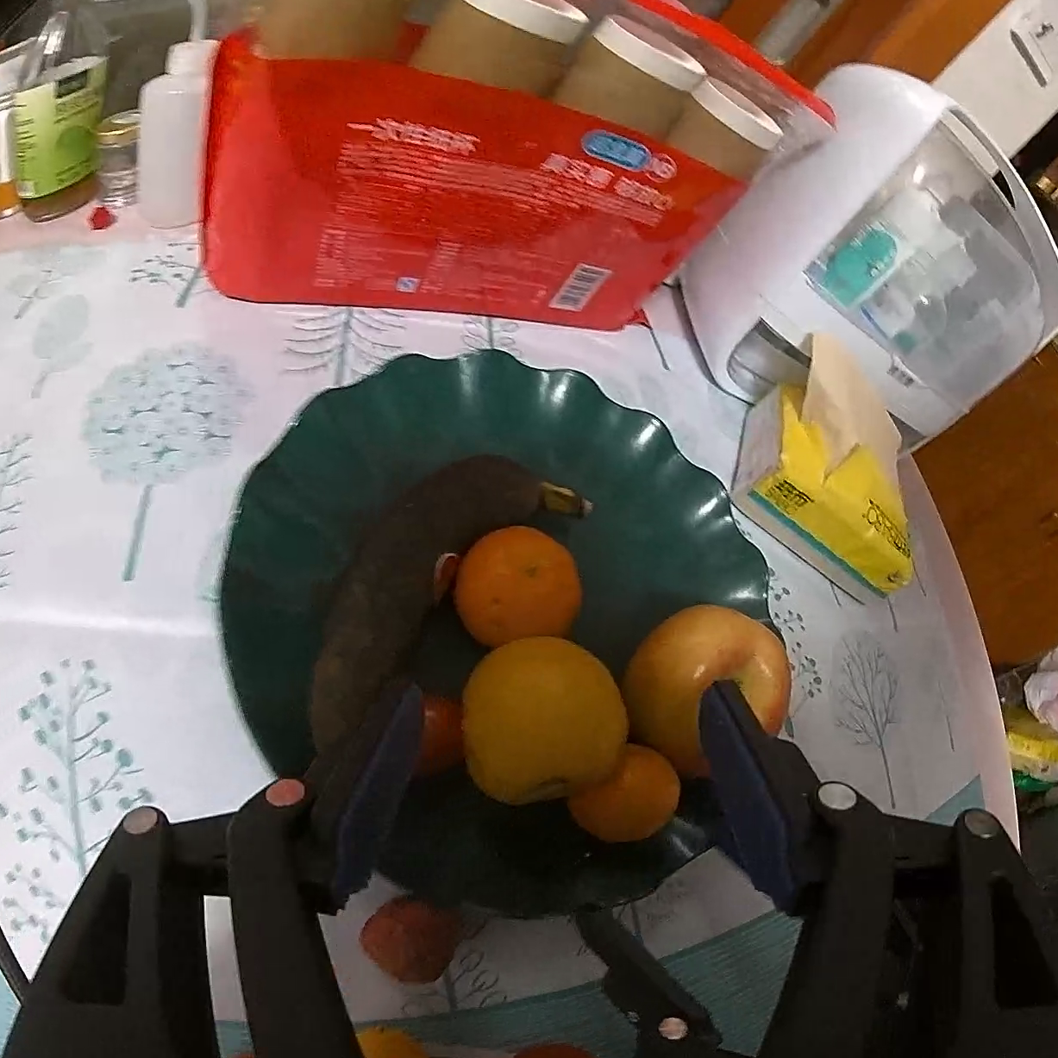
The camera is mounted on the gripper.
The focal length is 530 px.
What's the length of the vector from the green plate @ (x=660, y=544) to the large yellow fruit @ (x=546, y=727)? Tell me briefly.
approx 13.9 cm
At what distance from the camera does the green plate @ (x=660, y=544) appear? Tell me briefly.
26.3 cm or so.
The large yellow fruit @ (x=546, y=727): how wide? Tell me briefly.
Probably around 5.0 cm.
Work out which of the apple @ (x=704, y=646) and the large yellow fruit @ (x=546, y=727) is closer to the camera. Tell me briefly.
The closer one is the large yellow fruit.
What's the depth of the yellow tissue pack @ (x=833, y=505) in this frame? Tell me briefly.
Roughly 28.6 cm from the viewpoint.
